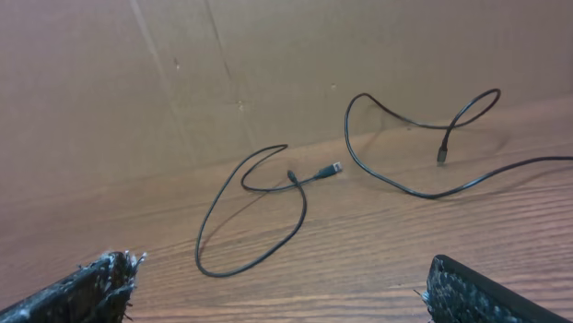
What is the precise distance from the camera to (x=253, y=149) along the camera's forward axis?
656 millimetres

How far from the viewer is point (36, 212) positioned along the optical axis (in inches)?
27.45

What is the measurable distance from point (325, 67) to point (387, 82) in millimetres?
121

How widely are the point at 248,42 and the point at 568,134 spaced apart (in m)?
0.53

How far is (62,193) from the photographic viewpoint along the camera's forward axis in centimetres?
75.3

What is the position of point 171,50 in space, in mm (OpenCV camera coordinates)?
(-224, -217, 579)

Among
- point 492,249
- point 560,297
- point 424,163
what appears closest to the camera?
point 560,297

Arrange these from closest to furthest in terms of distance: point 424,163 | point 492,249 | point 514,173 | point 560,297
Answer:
point 560,297, point 492,249, point 514,173, point 424,163

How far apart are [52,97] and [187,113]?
30.5cm

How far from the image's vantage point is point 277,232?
1.331ft

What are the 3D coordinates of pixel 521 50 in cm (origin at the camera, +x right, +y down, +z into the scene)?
(41.5, -19.6, 52.4)

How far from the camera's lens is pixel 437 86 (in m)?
0.56

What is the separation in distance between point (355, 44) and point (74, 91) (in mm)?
593

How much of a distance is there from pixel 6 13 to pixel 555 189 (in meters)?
0.94

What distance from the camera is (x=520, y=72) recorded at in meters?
0.54

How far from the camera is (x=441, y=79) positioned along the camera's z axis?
0.56m

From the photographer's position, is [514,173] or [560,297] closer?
[560,297]

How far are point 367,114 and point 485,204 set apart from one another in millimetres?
295

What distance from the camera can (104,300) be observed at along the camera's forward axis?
0.08 meters

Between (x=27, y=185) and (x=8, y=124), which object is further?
(x=27, y=185)

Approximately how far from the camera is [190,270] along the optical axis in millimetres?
383

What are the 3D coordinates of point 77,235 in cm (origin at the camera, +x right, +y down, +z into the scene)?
(-38.2, 13.6, 54.1)
